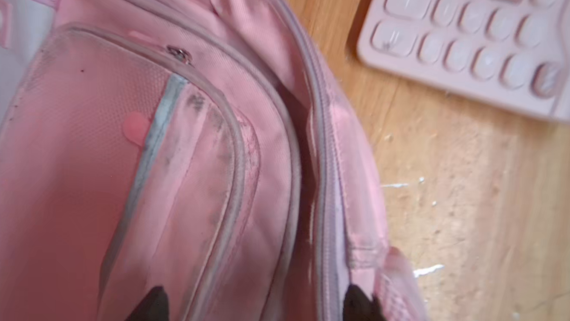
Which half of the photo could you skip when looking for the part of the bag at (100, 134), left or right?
right
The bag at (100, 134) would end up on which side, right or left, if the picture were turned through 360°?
left
